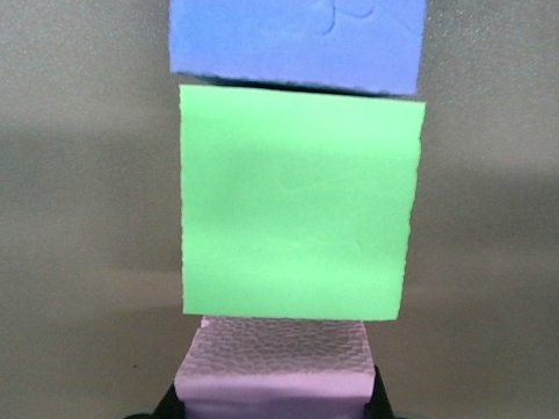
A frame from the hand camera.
Pixel [233, 383] sits 11.8 centimetres from the camera.
In camera coordinates, the pale purple block located at [277, 411] has a depth of 11.9 centimetres.
Measured from the camera, pixel [168, 336] is 18.5 centimetres away.
Ranking pixel [92, 325] and pixel [316, 407] by depth, the farther comes out as pixel [92, 325].
Pixel [149, 354] lies at roughly 18.7 centimetres from the camera.
